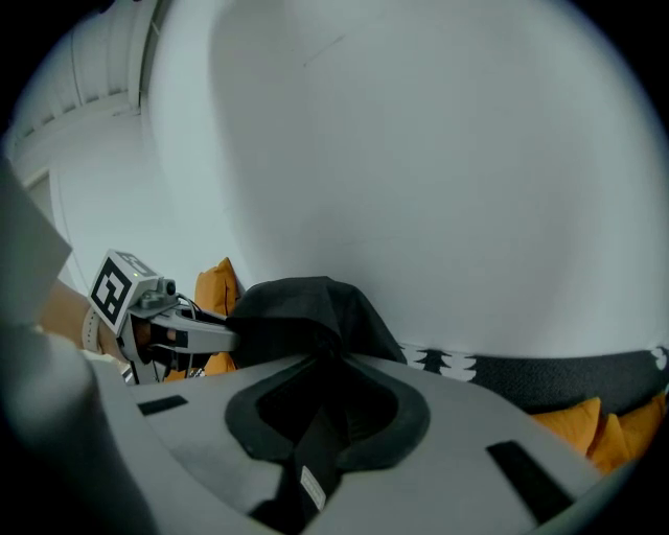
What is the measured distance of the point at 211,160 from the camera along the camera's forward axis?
25.5cm

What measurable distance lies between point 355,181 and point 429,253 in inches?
4.11

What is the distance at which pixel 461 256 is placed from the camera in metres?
0.130

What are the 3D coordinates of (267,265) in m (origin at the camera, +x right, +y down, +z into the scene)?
(-0.146, -0.004, 0.321)

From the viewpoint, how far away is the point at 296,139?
15.3 centimetres

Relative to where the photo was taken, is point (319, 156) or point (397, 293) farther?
point (397, 293)

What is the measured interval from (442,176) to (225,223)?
1.423ft

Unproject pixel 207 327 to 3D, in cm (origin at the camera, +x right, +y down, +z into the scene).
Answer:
(-12.8, 6.0, 12.8)

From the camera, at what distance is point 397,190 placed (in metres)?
0.132

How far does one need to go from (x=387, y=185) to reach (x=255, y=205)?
22.4 centimetres

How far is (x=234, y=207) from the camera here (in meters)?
0.287

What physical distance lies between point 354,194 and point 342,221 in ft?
0.117

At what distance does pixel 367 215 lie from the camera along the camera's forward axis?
162 millimetres

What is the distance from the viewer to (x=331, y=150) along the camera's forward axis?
14.2 cm

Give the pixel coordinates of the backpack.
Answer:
[302, 308]

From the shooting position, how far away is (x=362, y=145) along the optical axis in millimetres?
126

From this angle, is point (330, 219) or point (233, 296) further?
point (233, 296)

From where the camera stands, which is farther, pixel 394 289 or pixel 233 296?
pixel 233 296
